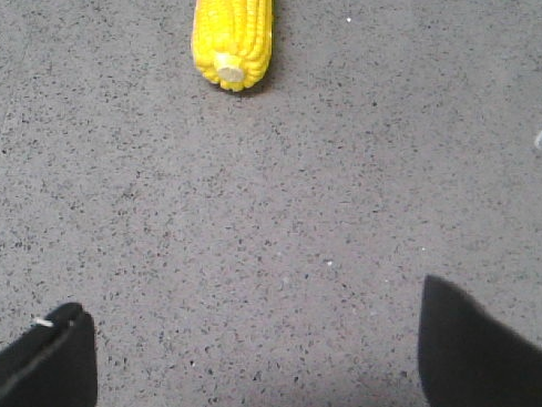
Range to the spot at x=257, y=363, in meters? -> approximately 0.273 meters
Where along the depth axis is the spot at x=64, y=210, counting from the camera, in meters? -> approximately 0.310 meters
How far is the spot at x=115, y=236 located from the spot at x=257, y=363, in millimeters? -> approximately 105 millimeters
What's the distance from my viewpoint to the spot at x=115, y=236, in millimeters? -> approximately 304 millimeters
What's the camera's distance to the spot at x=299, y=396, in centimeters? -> approximately 26.6 centimeters
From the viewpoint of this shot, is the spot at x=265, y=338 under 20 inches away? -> yes
